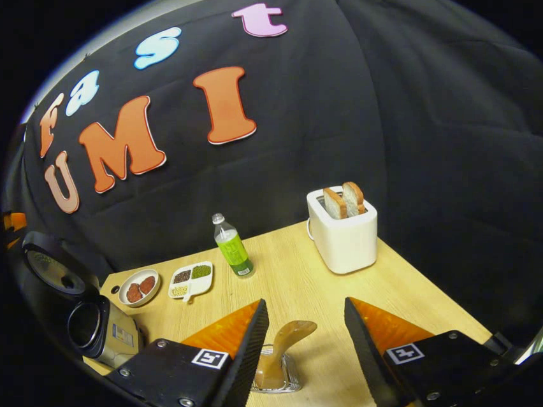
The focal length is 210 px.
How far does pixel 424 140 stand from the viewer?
499 mm

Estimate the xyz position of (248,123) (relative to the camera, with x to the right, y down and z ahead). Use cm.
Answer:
(-8.1, -28.9, 61.1)

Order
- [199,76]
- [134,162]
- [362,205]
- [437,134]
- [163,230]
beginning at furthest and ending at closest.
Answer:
[163,230] → [134,162] → [199,76] → [437,134] → [362,205]

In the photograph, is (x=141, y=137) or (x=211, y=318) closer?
(x=211, y=318)

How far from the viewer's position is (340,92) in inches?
23.49

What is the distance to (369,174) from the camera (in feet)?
2.393

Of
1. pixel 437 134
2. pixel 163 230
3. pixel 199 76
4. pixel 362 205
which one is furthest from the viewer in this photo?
pixel 163 230

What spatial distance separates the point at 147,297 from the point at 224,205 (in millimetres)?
454

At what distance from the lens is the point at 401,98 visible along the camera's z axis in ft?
1.663

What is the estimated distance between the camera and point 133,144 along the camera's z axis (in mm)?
564

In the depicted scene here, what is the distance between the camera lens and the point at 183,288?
52.2 centimetres

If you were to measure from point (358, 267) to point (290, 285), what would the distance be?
16.5cm

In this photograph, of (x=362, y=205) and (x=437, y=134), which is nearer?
(x=362, y=205)

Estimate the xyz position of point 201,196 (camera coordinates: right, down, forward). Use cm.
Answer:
(-24.2, -2.9, 68.0)

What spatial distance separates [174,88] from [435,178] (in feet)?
3.044

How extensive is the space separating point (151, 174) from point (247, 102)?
1.389 ft

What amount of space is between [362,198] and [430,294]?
10.79 inches

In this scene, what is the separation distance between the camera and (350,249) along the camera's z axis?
389 mm

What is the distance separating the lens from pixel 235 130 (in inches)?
24.16

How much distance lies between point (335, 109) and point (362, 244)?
530mm

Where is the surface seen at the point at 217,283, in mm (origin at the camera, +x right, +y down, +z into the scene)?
(-160, 253, 529)

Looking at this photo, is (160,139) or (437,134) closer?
(437,134)

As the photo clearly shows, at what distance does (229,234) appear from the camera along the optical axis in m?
0.477
